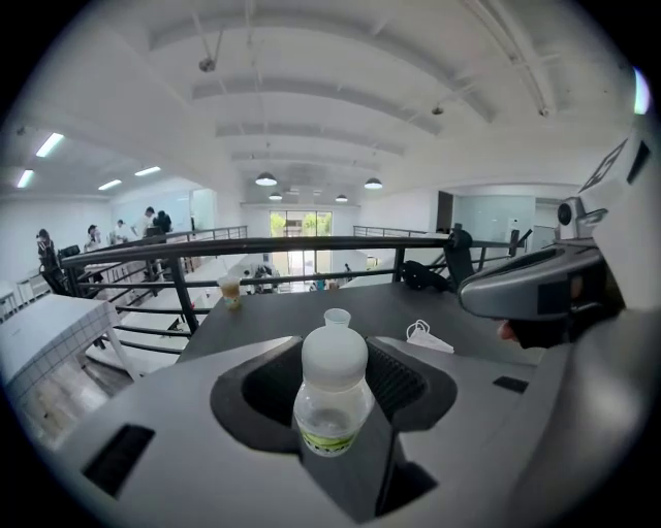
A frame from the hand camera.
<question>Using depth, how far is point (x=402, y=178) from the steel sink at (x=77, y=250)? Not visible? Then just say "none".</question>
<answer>none</answer>
<question>Which object, the black railing at (x=310, y=245) or point (x=363, y=173), has more distance to the camera? Not visible? Then just say "none".</question>
<answer>Point (x=363, y=173), by depth.</answer>
<question>What's the z-distance of point (x=312, y=194) from the camera?</question>
<answer>7.00 m from the camera.</answer>
<question>Point to a drink cup. Not visible? Then just say "none".</question>
<answer>(x=230, y=291)</answer>
<question>Estimate how far from the lens point (x=435, y=208) is.</question>
<answer>About 4.36 m from the camera.</answer>
